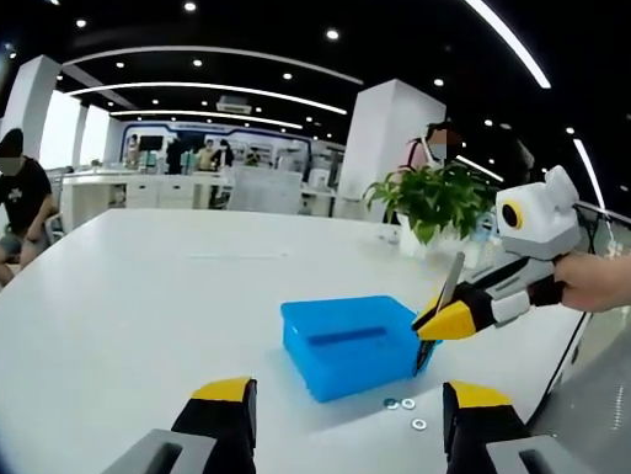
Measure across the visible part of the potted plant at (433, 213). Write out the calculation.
True size ≈ 24.4 cm
Edges: (426, 168), (438, 243)
Size in the image = √((438 − 426)² + (243 − 168)²) = 76 px
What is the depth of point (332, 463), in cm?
16.6
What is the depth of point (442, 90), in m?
2.90
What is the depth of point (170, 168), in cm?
378.0
